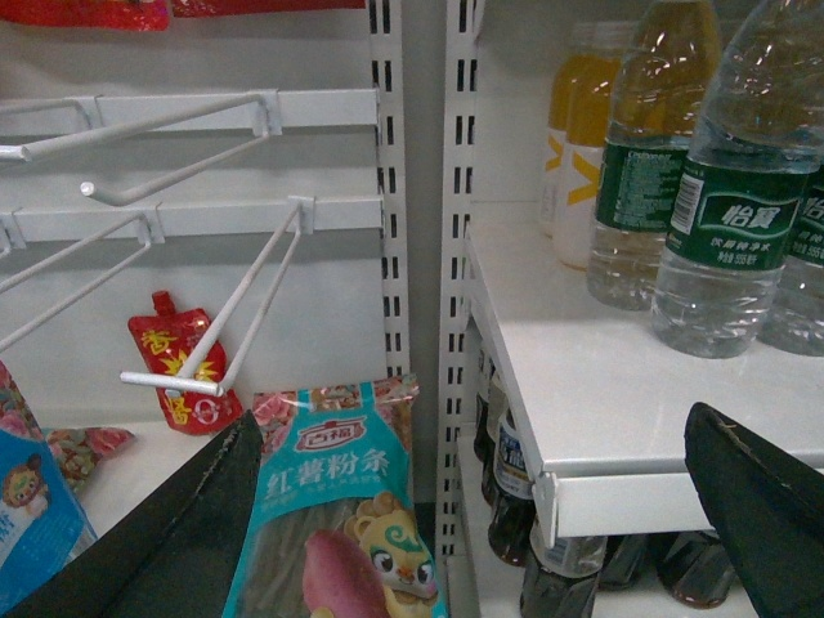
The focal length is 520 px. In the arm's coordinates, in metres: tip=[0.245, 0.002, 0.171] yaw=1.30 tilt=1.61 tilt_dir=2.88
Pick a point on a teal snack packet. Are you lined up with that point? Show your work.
Teal snack packet: at (341, 515)
Spot straight below the gripper: below the image
Gap right in the image ≈ -0.082 m
Gap up in the image ≈ 0.247 m
Image right, in the arm's axes = (cos(yaw), sin(yaw)) = (cos(1.30), sin(1.30)) = (0.267, 0.964)
Image up, in the arm's axes = (-sin(yaw), cos(yaw)) = (-0.964, 0.267)
Move = gap right × image right + gap up × image up = -0.082 × (0.267, 0.964) + 0.247 × (-0.964, 0.267) = (-0.260, -0.013) m
Goal = tip + move = (0.245, 0.002) + (-0.260, -0.013) = (-0.015, -0.011) m
Length of the move = √((-0.260)² + (-0.013)²) = 0.260 m
Lined up (within 0.02 m)? 0.260 ≥ 0.02, so no
